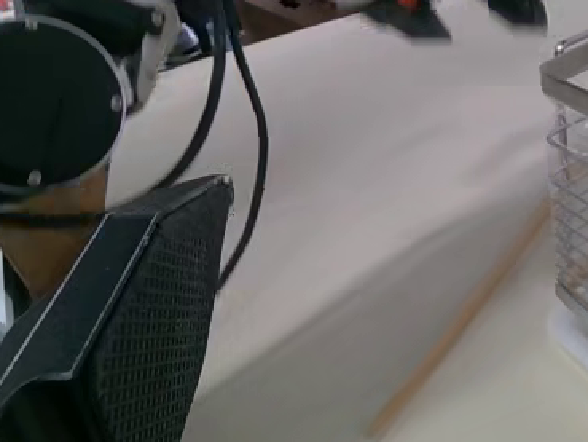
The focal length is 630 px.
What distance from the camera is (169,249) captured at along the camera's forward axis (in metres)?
0.077

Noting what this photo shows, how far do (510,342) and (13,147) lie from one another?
240 millimetres

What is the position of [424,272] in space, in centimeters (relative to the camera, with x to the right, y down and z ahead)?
(7.6, 2.9, 36.6)

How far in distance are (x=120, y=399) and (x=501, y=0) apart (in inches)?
13.38

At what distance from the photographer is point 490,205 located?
395 millimetres

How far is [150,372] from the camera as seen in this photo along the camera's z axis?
0.237 feet

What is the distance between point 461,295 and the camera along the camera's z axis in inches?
13.53

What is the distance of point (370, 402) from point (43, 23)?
21.8 cm

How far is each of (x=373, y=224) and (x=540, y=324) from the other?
13.1cm

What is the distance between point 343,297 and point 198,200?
28.5 cm

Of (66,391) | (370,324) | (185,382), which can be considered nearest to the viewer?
(66,391)

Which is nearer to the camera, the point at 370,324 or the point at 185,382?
the point at 185,382

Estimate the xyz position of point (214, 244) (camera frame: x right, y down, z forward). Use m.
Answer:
(-0.012, 0.003, 0.095)

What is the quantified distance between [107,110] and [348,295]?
0.182 meters

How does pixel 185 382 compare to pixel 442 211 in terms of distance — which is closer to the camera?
pixel 185 382

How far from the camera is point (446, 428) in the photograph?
286mm

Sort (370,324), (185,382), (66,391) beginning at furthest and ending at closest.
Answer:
(370,324)
(185,382)
(66,391)

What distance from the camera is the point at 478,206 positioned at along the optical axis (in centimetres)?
39.7

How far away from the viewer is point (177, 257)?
0.079 m

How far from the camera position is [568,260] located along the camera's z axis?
30.4cm

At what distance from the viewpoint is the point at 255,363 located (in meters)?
0.347

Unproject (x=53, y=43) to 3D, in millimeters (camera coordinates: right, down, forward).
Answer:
(-89, -66, 235)
